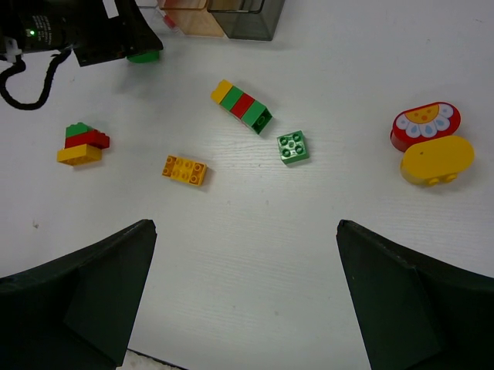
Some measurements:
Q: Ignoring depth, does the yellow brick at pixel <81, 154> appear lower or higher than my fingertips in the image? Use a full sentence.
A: The yellow brick at pixel <81, 154> is higher in the image.
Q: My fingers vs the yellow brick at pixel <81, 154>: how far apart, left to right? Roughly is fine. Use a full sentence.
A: With respect to the gripper tips, the lateral displacement of the yellow brick at pixel <81, 154> is 26 cm to the left.
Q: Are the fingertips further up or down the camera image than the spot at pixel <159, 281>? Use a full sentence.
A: In the camera image, the fingertips appear further up.
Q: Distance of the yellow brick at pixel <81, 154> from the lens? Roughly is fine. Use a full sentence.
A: The z-distance from the camera to the yellow brick at pixel <81, 154> is 47 cm.
